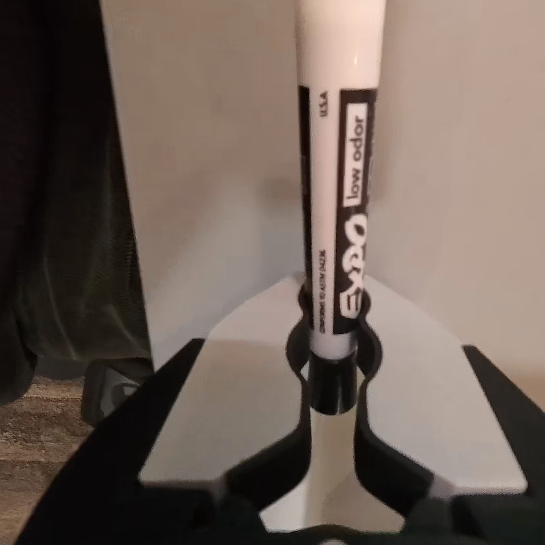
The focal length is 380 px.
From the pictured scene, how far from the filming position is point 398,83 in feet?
0.468

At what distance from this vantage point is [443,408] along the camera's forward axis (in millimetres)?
71

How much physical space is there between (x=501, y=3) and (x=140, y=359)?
92.6 centimetres

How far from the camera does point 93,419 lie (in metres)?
1.004

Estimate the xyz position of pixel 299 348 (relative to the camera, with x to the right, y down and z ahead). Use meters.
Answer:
(0.008, 0.021, 0.100)

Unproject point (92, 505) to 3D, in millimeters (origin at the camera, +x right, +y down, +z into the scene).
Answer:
(-27, 37, 64)

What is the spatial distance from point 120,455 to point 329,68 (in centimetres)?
8.4

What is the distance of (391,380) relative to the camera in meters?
0.080

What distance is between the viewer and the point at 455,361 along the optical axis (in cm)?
8.3

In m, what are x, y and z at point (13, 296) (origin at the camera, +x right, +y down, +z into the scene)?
(-0.149, 0.017, 0.258)

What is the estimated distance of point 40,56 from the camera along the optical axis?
0.641 ft

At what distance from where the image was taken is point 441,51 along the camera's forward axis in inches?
5.39

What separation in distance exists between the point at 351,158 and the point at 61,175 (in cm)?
18.1

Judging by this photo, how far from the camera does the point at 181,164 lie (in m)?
0.167

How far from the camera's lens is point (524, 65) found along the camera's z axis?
5.22 inches
